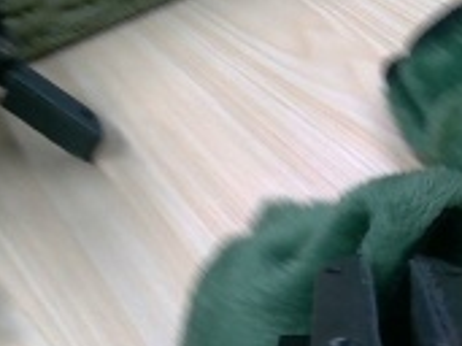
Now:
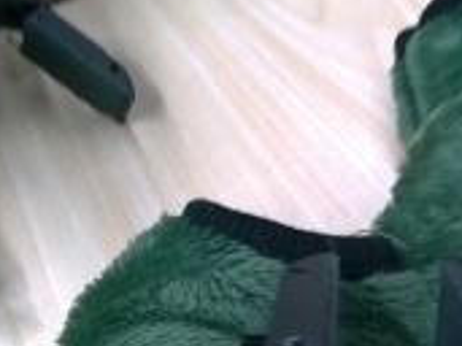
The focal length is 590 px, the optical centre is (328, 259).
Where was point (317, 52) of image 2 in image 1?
[309, 80]
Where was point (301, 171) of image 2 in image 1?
[311, 174]
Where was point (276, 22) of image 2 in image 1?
[269, 58]
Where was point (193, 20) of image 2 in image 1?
[194, 58]
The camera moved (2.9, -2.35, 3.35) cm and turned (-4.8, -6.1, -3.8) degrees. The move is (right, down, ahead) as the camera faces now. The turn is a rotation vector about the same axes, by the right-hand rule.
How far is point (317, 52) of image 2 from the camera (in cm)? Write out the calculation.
Match in image 1: (309, 80)
Lens distortion: small
Without the rotation = (309, 80) rotated by (4.8, 6.1, 3.8) degrees = (386, 25)
Shift in x = 386 - 317 = 69 px
Pixels from centre = 386 - 328 = 58 px
Depth = (focal length * move right - pixels from centre * move ahead) / shift = (590 * 2.9 - 58 * 3.35) / 69 = (1711 - 194.3) / 69 = 1516.7 / 69 = 22.0 cm
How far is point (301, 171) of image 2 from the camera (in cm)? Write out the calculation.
Match in image 1: (311, 174)
Lens distortion: small
Without the rotation = (311, 174) rotated by (4.8, 6.1, 3.8) degrees = (382, 124)
Shift in x = 382 - 301 = 81 px
Pixels from centre = 382 - 328 = 54 px
Depth = (focal length * move right - pixels from centre * move ahead) / shift = (590 * 2.9 - 54 * 3.35) / 81 = (1711 - 180.9) / 81 = 1530.1 / 81 = 18.9 cm
